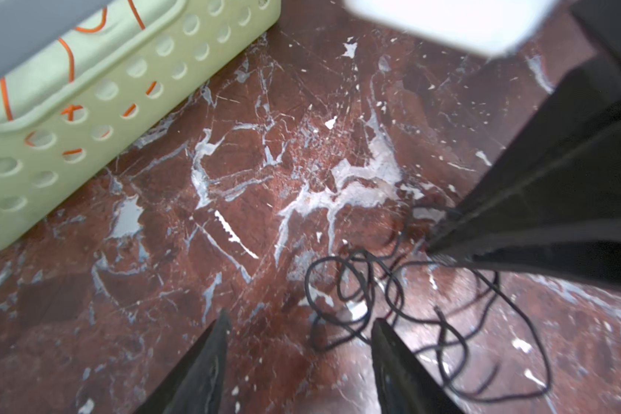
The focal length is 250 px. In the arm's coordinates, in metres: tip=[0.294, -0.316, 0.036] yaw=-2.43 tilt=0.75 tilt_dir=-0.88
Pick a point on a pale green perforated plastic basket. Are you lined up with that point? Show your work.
Pale green perforated plastic basket: at (10, 179)
Where the gripper would land, going straight down: (296, 320)
Gap right in the image ~ -0.112 m
Gap up in the image ~ 0.053 m
Image right, in the arm's axes = (cos(yaw), sin(yaw)) = (cos(-2.43), sin(-2.43)) = (-0.757, -0.653)
Image up, in the arm's axes = (-sin(yaw), cos(yaw)) = (0.653, -0.757)
Move = gap right * image right + gap up * image up = -0.112 * (-0.757, -0.653) + 0.053 * (0.653, -0.757) = (0.119, 0.033) m
Goal = tip + move = (0.294, -0.316) + (0.119, 0.033) = (0.413, -0.283) m
Length of the move = sqrt(0.119**2 + 0.033**2) = 0.123 m
Lined up (within 0.02 m)? 0.123 >= 0.02, so no
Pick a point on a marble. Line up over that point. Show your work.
Marble: at (349, 119)
Where the gripper would land, going straight down: (296, 320)
Gap right in the image ~ 0.031 m
Gap up in the image ~ 0.100 m
Image right, in the arm's axes = (cos(yaw), sin(yaw)) = (cos(-2.43), sin(-2.43)) = (-0.757, -0.653)
Image up, in the arm's axes = (-sin(yaw), cos(yaw)) = (0.653, -0.757)
Move = gap right * image right + gap up * image up = 0.031 * (-0.757, -0.653) + 0.100 * (0.653, -0.757) = (0.042, -0.096) m
Goal = tip + move = (0.294, -0.316) + (0.042, -0.096) = (0.336, -0.412) m
Length of the move = sqrt(0.042**2 + (-0.096)**2) = 0.105 m
Lined up before the move (within 0.02 m)? 0.105 >= 0.02, so no
